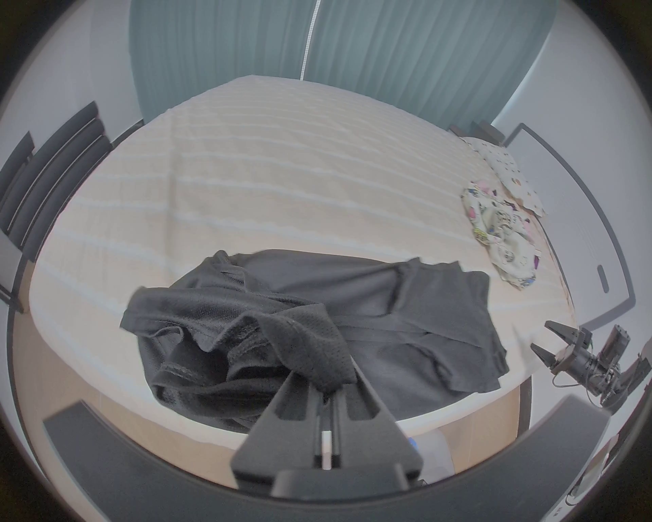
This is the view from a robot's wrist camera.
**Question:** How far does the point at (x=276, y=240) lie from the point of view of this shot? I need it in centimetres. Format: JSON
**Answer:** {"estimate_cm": 21.7}

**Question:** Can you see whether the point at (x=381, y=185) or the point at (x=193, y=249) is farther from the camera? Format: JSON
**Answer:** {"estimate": "point at (x=381, y=185)"}

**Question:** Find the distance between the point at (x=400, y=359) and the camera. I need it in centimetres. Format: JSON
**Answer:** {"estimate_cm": 16.4}

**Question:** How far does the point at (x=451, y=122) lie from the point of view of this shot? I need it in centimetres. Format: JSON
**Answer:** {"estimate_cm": 110.7}

